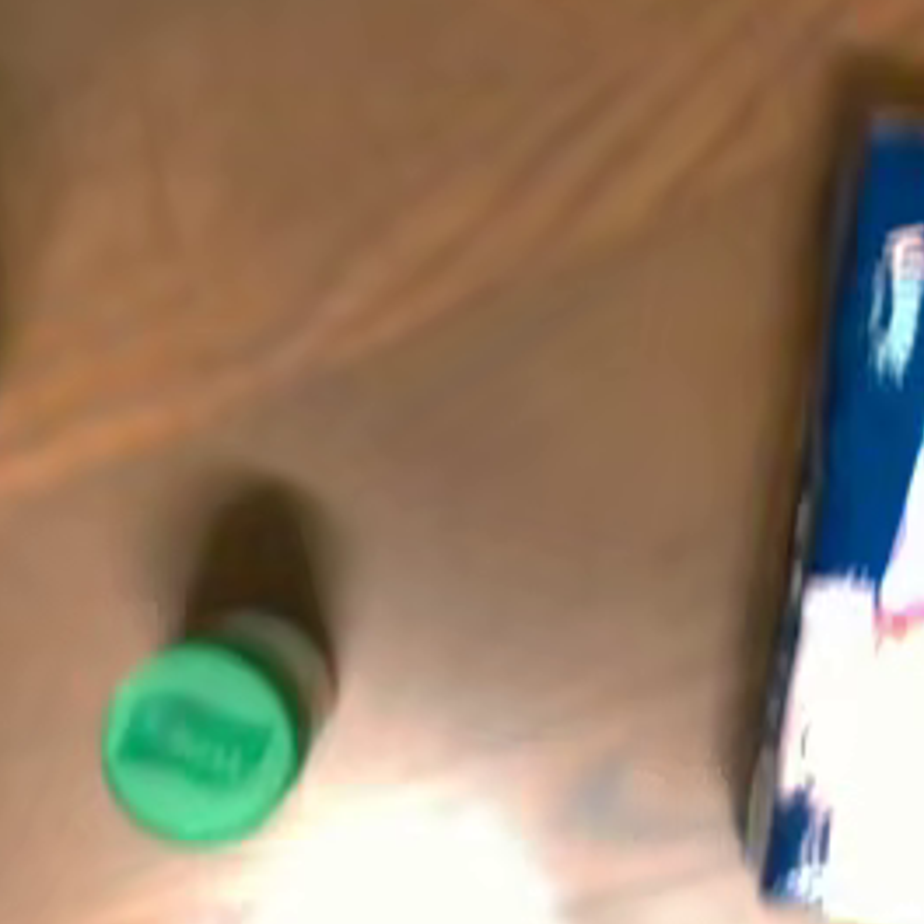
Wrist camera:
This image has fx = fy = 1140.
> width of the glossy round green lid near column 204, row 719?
6.7cm
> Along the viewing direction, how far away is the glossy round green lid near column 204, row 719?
36.8cm.
